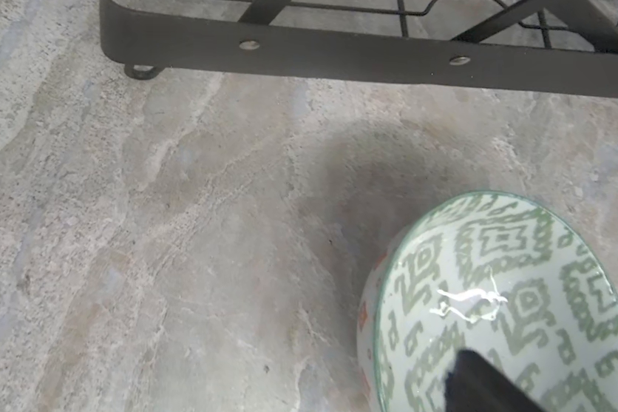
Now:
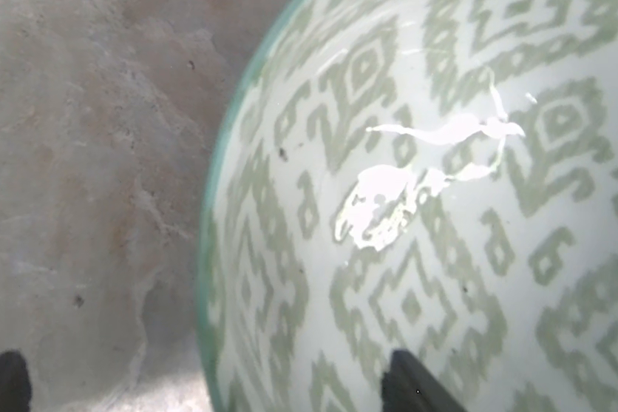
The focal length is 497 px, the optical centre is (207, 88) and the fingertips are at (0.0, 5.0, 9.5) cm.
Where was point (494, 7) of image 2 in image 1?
[490, 235]
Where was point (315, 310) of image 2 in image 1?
[397, 391]
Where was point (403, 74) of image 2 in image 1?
[444, 263]
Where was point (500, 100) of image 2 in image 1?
[496, 284]
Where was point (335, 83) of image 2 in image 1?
[409, 264]
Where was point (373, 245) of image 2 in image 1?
[427, 359]
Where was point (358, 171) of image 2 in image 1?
[419, 314]
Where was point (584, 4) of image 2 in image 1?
[533, 241]
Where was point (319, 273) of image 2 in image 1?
[399, 371]
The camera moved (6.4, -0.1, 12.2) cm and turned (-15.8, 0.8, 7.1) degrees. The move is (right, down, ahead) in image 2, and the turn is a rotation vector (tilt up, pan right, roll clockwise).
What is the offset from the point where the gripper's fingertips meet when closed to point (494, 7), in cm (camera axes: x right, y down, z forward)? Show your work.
Match in image 1: (490, 235)
Lens distortion: small, but non-square pixels can throw off triangulation
Estimated depth ≈ 11.0 cm
Right of the camera = (x - centre x) × depth / focal length = (494 - 207) × 11.0 / 497 = 6.4 cm
Down from the camera = (y - centre y) × depth / focal length = (7 - 88) × 11.0 / 497 = -1.8 cm
Offset = (right, down, depth) - fingertips = (6.4, -1.8, 11.0) - (0.0, 5.0, 9.5) = (6.4, -6.8, 1.5) cm
Is that point where the fingertips would close? no
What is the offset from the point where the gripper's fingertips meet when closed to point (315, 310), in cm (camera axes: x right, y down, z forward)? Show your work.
Match in image 1: (397, 391)
Lens distortion: small, but non-square pixels can throw off triangulation
Estimated depth ≈ 11.9 cm
Right of the camera ≈ 2.6 cm
Down from the camera ≈ 5.0 cm
Offset = (right, down, depth) - fingertips = (2.6, 5.0, 11.9) - (0.0, 5.0, 9.5) = (2.6, 0.0, 2.4) cm
Is that point where the fingertips would close? no
